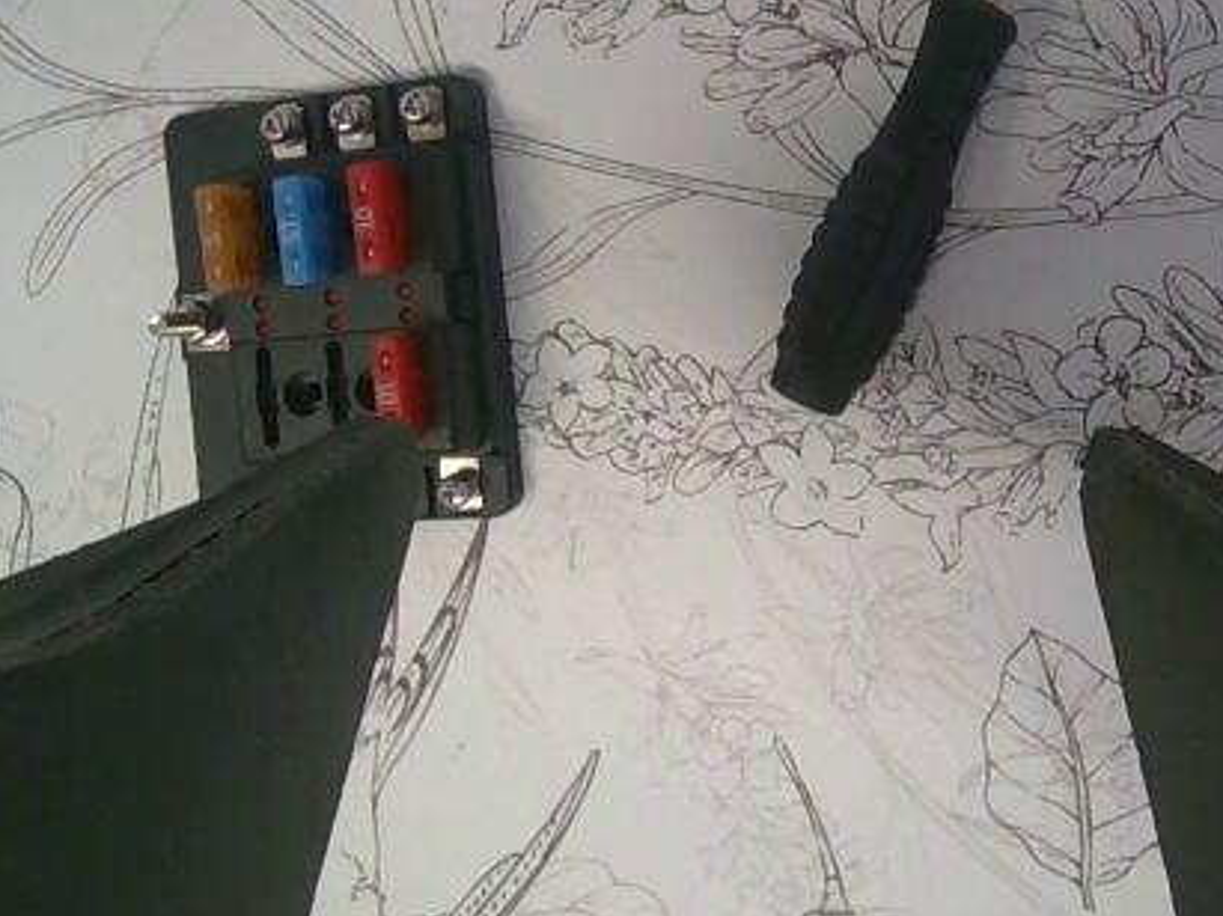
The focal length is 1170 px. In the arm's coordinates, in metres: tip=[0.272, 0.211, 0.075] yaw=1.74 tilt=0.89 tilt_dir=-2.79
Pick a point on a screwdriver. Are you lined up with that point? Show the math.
Screwdriver: at (864, 266)
Going straight down, the gripper lands at: (797, 414)
Gap right in the image ≈ 0.011 m
Gap up in the image ≈ 0.025 m
Image right, in the arm's axes = (cos(yaw), sin(yaw)) = (cos(1.74), sin(1.74)) = (-0.168, 0.986)
Image up, in the arm's axes = (-sin(yaw), cos(yaw)) = (-0.986, -0.168)
Move = gap right × image right + gap up × image up = 0.011 × (-0.168, 0.986) + 0.025 × (-0.986, -0.168) = (-0.026, 0.007) m
Target = tip + move = (0.272, 0.211) + (-0.026, 0.007) = (0.246, 0.218) m
Length of the move = √((-0.026)² + 0.007²) = 0.027 m
Lined up (within 0.02 m)? 0.027 ≥ 0.02, so no
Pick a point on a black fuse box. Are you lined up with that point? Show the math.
Black fuse box: at (334, 215)
Going straight down, the gripper lands at: (797, 414)
Gap right in the image ≈ -0.083 m
Gap up in the image ≈ 0.035 m
Image right, in the arm's axes = (cos(yaw), sin(yaw)) = (cos(1.74), sin(1.74)) = (-0.168, 0.986)
Image up, in the arm's axes = (-sin(yaw), cos(yaw)) = (-0.986, -0.168)
Move = gap right × image right + gap up × image up = -0.083 × (-0.168, 0.986) + 0.035 × (-0.986, -0.168) = (-0.021, -0.088) m
Target = tip + move = (0.272, 0.211) + (-0.021, -0.088) = (0.251, 0.123) m
Length of the move = √((-0.021)² + (-0.088)²) = 0.090 m
Lined up (within 0.02 m)? 0.090 ≥ 0.02, so no
